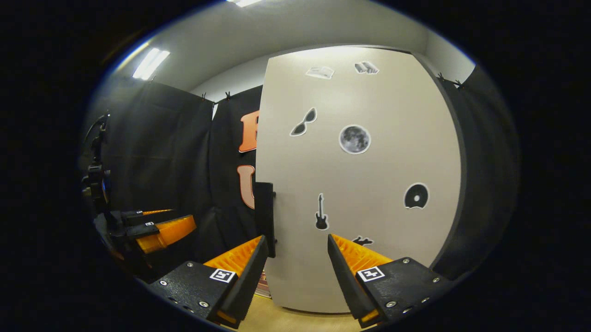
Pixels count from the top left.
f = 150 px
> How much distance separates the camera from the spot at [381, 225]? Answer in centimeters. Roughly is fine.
It's about 18 cm away.
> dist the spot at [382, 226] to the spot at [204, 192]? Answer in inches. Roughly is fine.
They're about 37 in apart.
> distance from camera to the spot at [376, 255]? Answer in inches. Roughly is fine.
3 in.
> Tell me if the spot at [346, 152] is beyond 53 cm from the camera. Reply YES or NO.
NO.
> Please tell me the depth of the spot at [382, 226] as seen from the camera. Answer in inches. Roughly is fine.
7 in, roughly.
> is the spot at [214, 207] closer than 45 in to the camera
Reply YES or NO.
YES.
